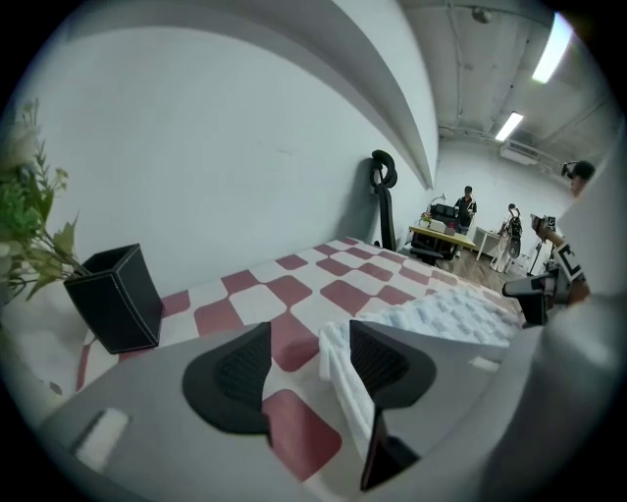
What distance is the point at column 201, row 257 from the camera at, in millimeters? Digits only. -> 292
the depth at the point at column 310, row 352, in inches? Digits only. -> 7
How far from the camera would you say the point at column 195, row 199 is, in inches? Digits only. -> 10
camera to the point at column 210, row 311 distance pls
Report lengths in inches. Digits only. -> 8
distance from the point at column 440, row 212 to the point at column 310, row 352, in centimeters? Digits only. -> 265
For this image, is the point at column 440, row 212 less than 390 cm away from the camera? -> Yes.
